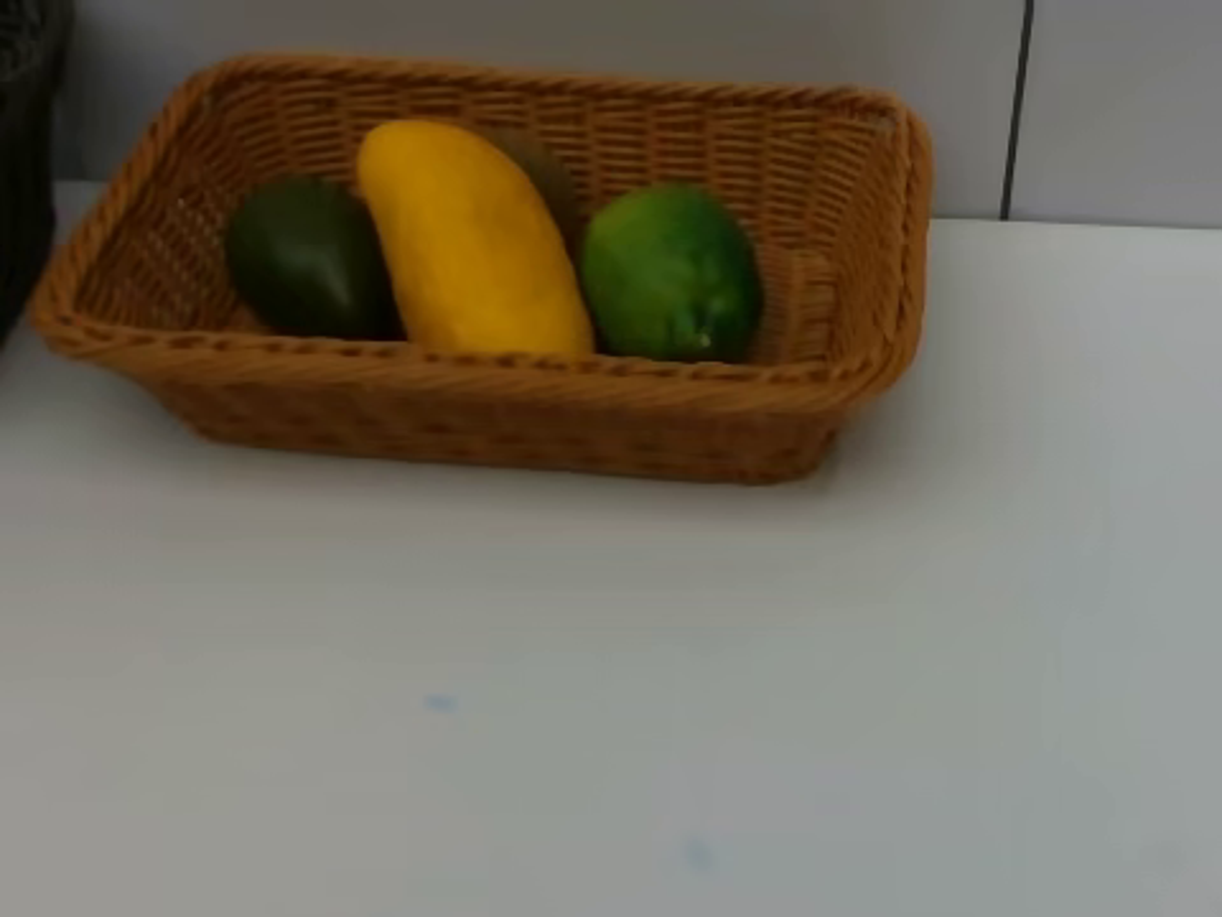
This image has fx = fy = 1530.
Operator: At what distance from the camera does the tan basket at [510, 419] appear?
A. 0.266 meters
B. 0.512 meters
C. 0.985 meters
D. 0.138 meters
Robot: B
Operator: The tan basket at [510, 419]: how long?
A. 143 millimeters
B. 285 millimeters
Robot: B
